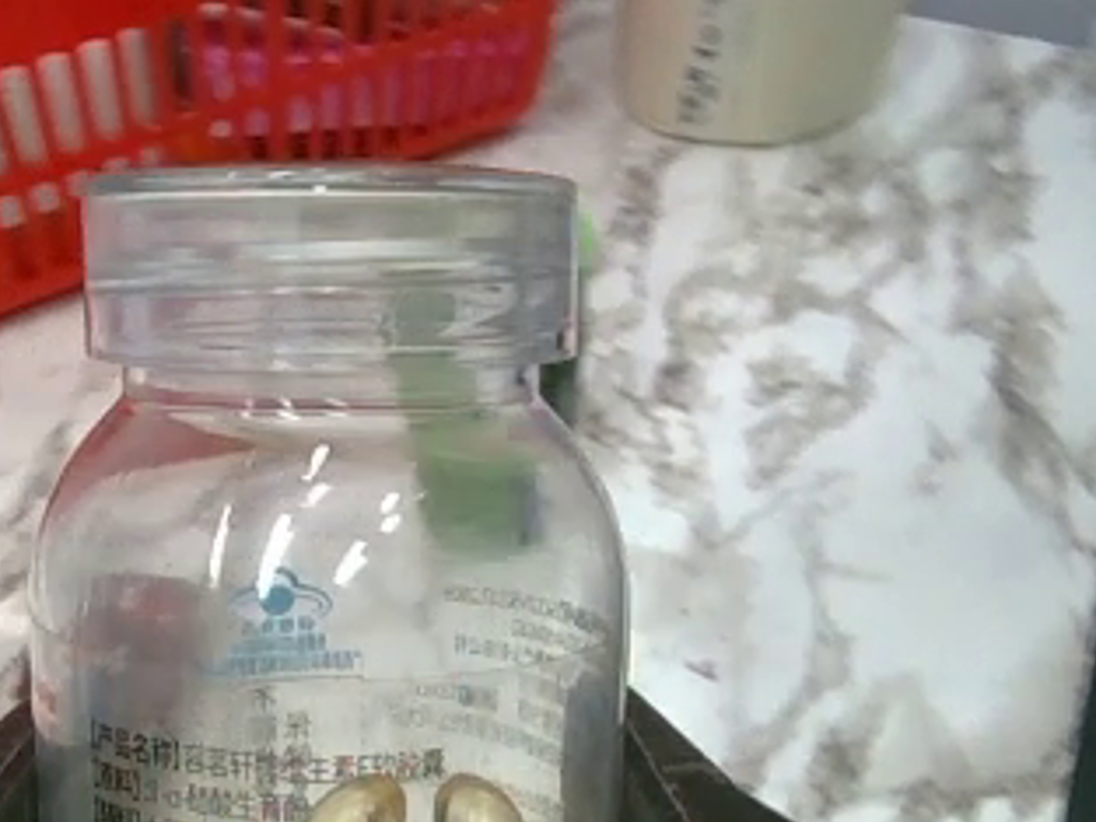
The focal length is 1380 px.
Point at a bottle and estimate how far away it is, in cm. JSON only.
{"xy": [330, 599], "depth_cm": 9.8}
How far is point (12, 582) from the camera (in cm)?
45.6
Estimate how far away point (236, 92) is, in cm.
51.1
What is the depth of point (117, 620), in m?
0.101
